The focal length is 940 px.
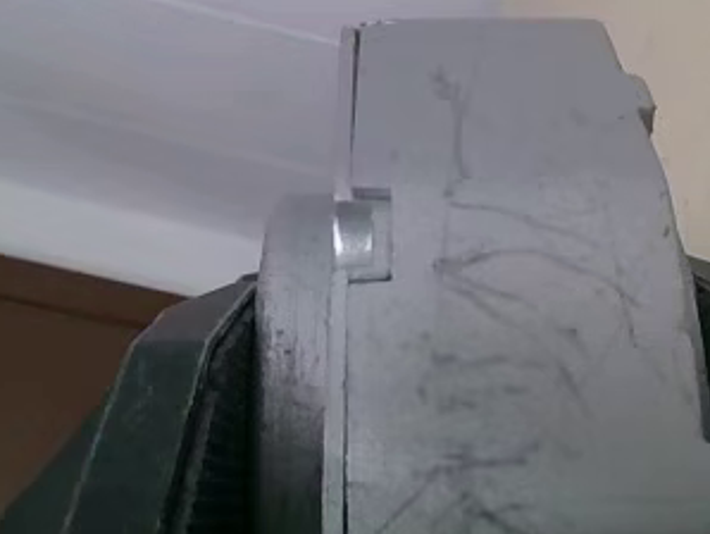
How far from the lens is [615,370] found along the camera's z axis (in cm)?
7.2

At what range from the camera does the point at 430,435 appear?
0.230ft

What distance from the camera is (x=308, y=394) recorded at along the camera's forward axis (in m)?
0.08

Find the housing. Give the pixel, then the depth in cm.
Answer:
[506, 430], 7.0 cm

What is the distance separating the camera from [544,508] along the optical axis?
0.07 meters

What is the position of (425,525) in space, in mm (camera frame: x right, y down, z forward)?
(5, 19, 69)

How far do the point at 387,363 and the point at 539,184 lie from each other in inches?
0.84

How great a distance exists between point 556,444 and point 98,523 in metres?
0.03

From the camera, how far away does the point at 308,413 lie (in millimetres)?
83

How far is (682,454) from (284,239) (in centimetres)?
4.3

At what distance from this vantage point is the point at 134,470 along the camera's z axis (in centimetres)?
6.7

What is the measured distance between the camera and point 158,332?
0.08m

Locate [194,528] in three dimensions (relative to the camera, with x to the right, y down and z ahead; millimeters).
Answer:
(-11, 18, 66)

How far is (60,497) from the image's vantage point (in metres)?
0.07
